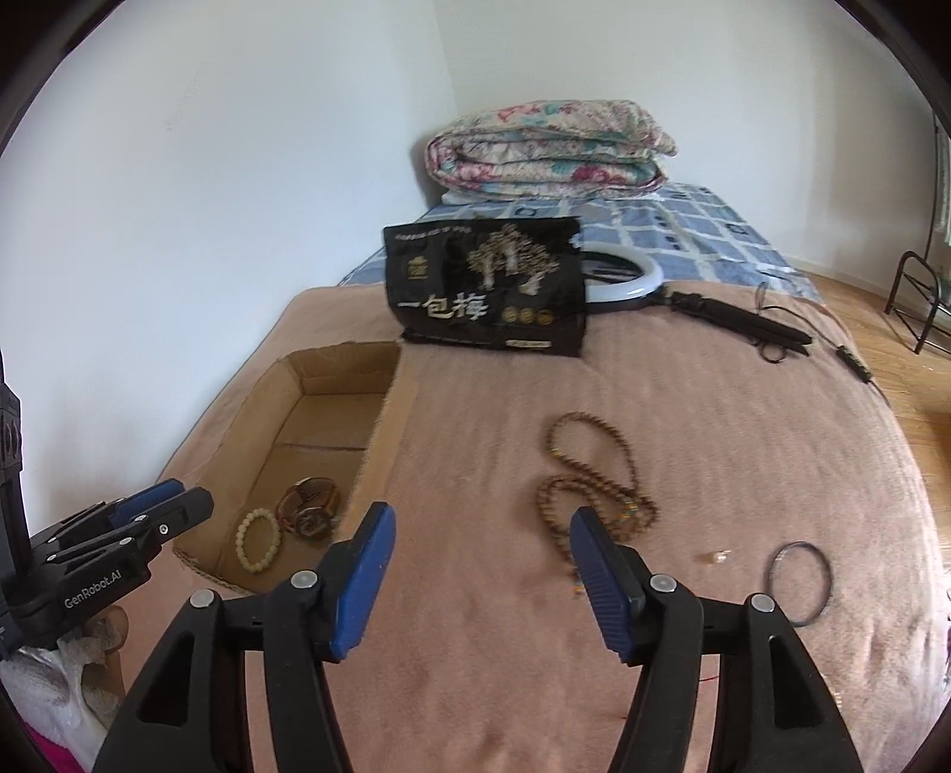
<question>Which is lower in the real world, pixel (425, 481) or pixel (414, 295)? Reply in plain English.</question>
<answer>Of pixel (425, 481) and pixel (414, 295), pixel (425, 481) is lower.</answer>
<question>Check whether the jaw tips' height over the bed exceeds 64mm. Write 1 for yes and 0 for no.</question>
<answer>1</answer>
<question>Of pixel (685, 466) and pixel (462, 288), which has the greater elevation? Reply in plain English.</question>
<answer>Of pixel (685, 466) and pixel (462, 288), pixel (462, 288) is higher.</answer>
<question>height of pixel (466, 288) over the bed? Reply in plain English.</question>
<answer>Relative to the bed, the height of pixel (466, 288) is 72mm.</answer>
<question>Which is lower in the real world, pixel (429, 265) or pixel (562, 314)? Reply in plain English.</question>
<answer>Of pixel (429, 265) and pixel (562, 314), pixel (562, 314) is lower.</answer>
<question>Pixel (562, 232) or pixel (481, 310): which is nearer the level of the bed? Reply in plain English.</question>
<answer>Of pixel (562, 232) and pixel (481, 310), pixel (481, 310) is lower.</answer>
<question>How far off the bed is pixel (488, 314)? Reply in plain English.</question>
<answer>Relative to the bed, the height of pixel (488, 314) is 45mm.</answer>
